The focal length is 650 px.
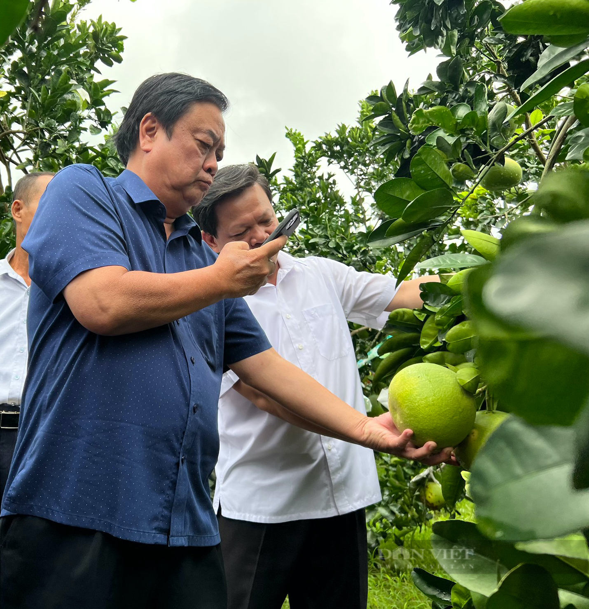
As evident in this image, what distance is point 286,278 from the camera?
2.10m

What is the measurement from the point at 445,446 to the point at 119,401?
0.61 metres

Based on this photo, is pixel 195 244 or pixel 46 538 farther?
pixel 195 244

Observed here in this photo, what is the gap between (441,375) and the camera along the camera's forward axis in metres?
0.82

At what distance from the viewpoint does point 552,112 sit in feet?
2.56

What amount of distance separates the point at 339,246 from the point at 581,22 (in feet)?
10.1

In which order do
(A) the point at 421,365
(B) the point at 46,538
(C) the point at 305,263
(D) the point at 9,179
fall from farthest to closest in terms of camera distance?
(D) the point at 9,179 → (C) the point at 305,263 → (B) the point at 46,538 → (A) the point at 421,365

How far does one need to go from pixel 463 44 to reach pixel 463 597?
125cm

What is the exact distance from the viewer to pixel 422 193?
858mm

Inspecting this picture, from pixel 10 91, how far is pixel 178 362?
269 cm

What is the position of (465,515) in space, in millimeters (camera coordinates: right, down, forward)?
(1089, 1346, 4145)

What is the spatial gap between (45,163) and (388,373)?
265cm

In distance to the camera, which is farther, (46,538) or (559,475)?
(46,538)

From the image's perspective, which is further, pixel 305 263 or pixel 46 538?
pixel 305 263

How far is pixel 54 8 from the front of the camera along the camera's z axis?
10.4ft

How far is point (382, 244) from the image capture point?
0.99m

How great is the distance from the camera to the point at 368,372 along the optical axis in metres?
3.01

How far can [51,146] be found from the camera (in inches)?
130

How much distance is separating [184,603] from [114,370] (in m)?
0.49

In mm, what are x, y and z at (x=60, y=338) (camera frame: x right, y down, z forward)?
(-438, 64, 1217)

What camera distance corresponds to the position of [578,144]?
2.32 feet

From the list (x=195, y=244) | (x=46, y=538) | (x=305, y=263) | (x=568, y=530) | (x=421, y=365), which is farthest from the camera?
(x=305, y=263)

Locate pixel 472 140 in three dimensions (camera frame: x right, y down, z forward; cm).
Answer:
(28, -26, 104)
